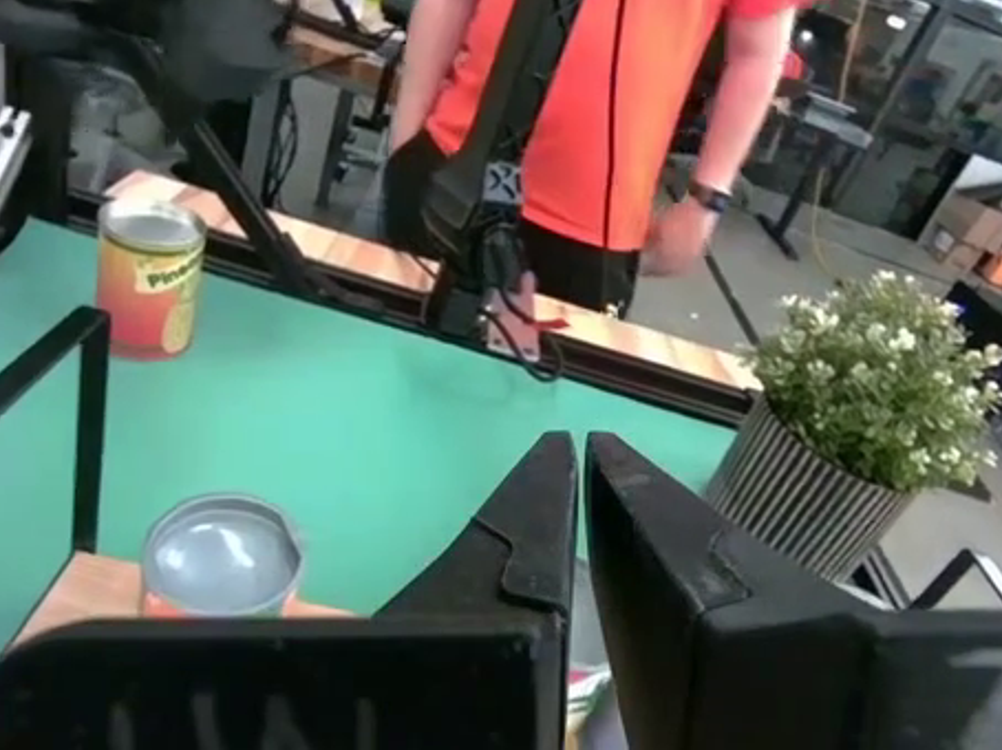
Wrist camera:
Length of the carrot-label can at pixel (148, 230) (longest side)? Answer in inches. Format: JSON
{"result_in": 4.3}
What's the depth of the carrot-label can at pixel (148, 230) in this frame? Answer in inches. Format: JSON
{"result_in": 19.1}
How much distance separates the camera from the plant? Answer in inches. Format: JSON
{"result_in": 18.4}
